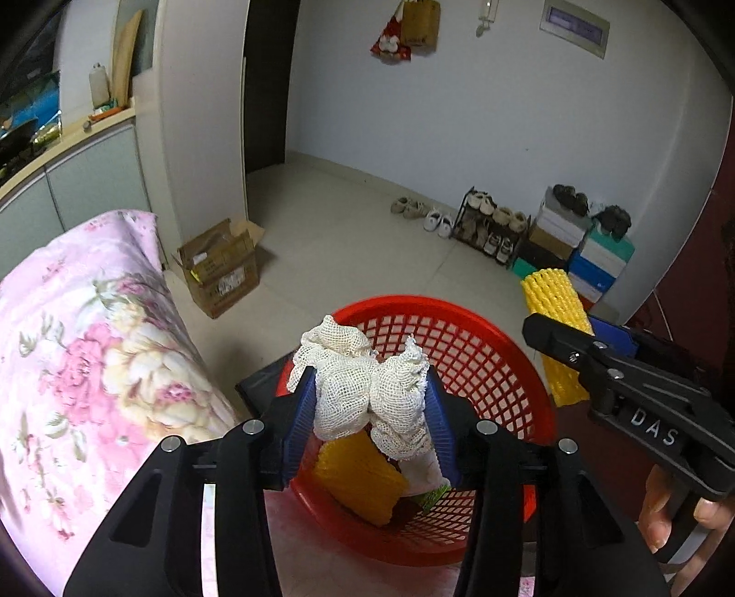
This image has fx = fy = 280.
In this picture, how far from the camera is pixel (x=523, y=385)? Reply in plain English. -> Somewhere near 0.7 ft.
Which is farther away in this picture, pixel (x=343, y=95) or pixel (x=470, y=370)? Reply in plain English. -> Pixel (x=343, y=95), I'd say.
Estimate the distance that separates pixel (x=455, y=323) and pixel (x=343, y=95). Reply in plain English. -> ~6.5 ft
Is pixel (x=455, y=323) nearer to the camera than pixel (x=376, y=151), or the other way round? Reply in plain English. -> The closer one is pixel (x=455, y=323).
Estimate depth: pixel (x=294, y=159). Reply in plain English. -> Close to 6.8 ft.
For this image, determine the depth of pixel (x=353, y=138). Reply in plain English. -> Roughly 5.7 ft.
